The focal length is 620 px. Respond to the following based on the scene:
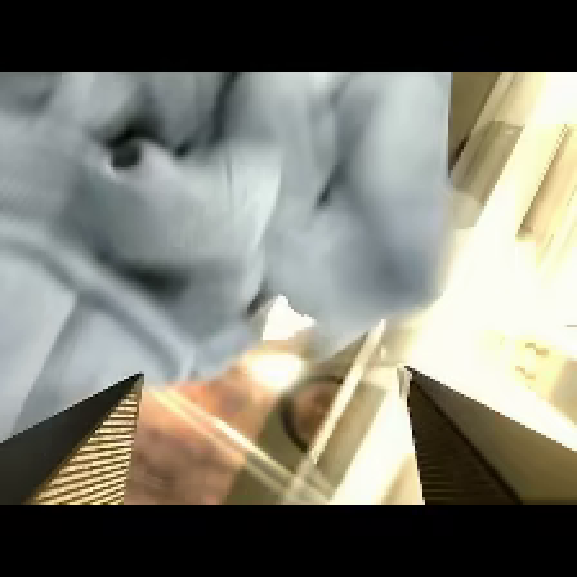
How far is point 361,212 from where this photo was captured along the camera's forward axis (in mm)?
348

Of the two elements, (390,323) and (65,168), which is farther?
(390,323)

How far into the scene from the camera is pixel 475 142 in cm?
42.1

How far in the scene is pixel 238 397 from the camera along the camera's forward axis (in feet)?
1.154

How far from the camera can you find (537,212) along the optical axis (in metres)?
0.454

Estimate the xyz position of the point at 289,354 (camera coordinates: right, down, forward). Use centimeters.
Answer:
(1.2, 3.3, 36.4)

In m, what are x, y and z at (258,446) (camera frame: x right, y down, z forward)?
(-0.006, 0.089, 0.370)

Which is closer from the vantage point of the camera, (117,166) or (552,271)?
(117,166)

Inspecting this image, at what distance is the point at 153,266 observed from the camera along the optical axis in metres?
0.275

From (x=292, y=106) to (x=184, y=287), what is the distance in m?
0.103

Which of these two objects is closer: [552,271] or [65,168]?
[65,168]

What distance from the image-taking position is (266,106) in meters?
0.293

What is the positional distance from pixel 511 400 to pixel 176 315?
282 mm

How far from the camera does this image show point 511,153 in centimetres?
42.6

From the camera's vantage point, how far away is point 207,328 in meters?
0.305

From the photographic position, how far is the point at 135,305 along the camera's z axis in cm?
27.5

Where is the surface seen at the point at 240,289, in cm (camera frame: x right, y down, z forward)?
(-1.4, -0.4, 30.6)

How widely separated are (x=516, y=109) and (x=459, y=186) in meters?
0.069

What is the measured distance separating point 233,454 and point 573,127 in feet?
1.126

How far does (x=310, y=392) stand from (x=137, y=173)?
18.6 cm

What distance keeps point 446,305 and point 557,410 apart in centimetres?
11.1
